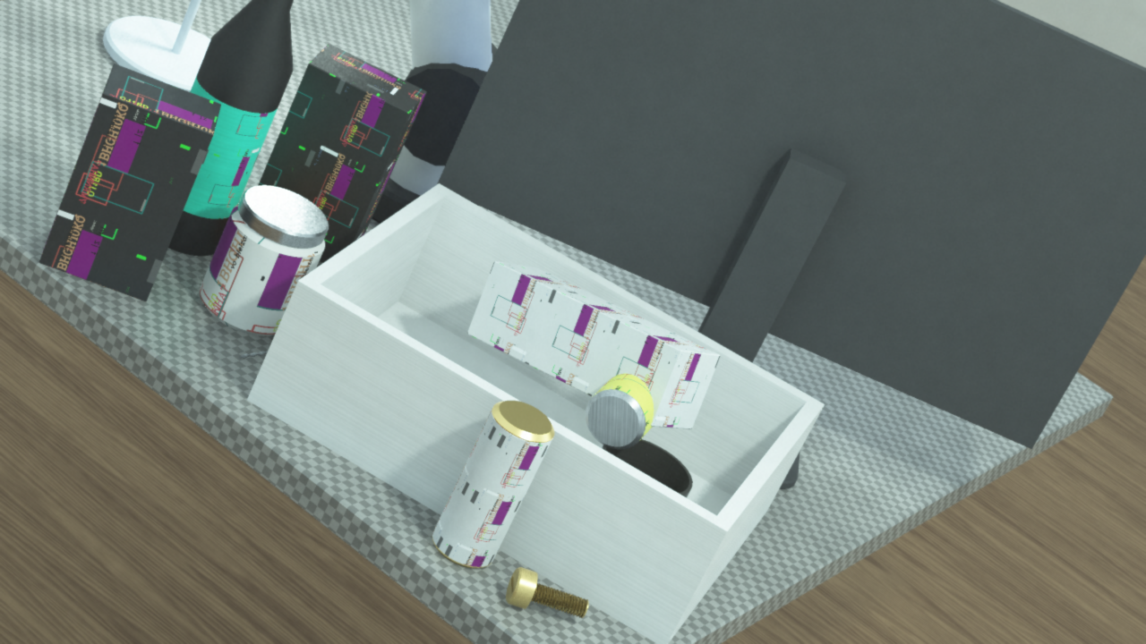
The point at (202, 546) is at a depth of 3.31 m.
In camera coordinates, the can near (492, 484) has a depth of 2.17 m.
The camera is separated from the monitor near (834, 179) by 2.47 m.
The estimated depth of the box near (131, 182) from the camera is 2.31 m.
